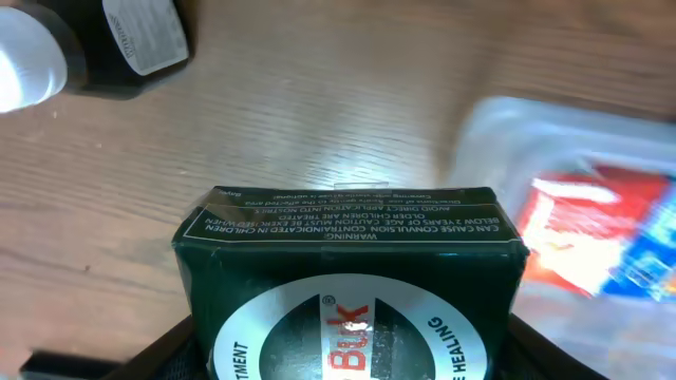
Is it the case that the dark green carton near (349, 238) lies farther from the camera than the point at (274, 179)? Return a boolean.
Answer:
False
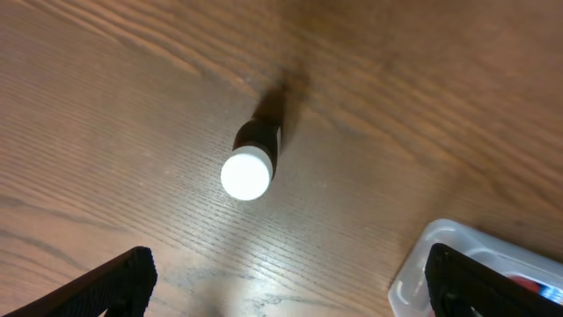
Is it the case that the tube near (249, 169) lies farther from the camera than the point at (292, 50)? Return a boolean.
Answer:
False
